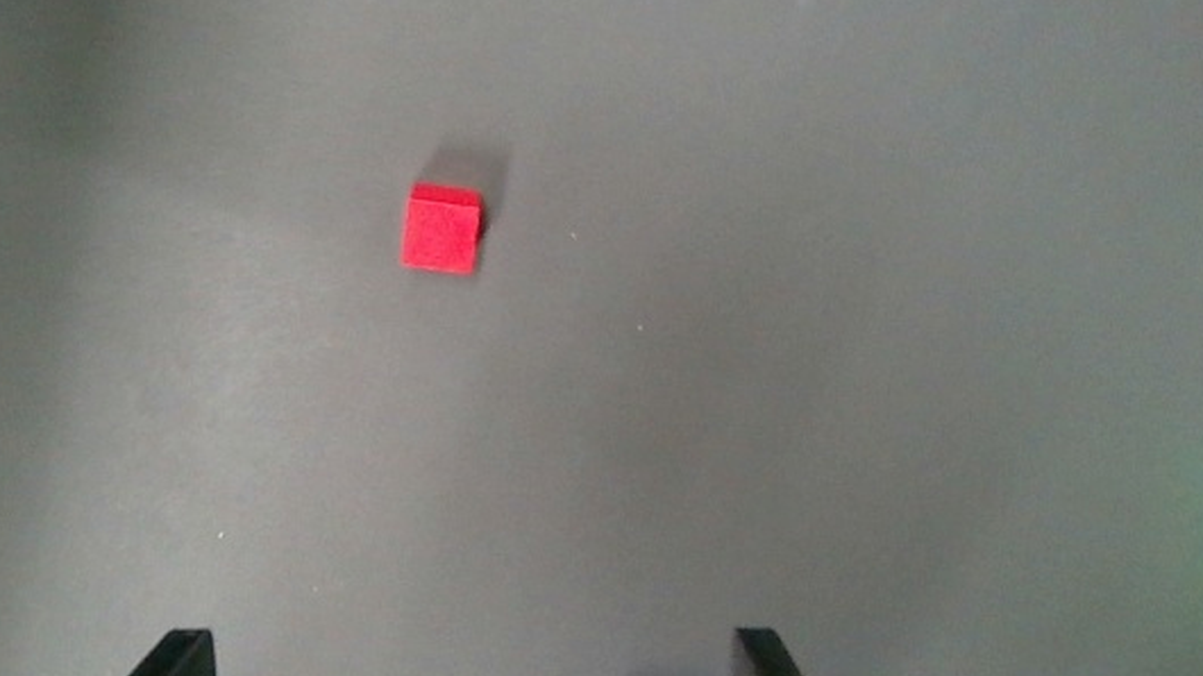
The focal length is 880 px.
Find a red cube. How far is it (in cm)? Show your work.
Location: (446, 214)
Edges: (436, 271), (447, 186)
Size in the image = √((447 − 436)² + (271 − 186)²) = 86 px
Actual size ≈ 4.5 cm
Distance = focal length × actual size ÷ size in the image = 880 × 4.5 ÷ 86 = 46.0 cm
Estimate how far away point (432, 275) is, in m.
0.483
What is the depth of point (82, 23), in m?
0.427
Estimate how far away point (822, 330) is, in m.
0.500
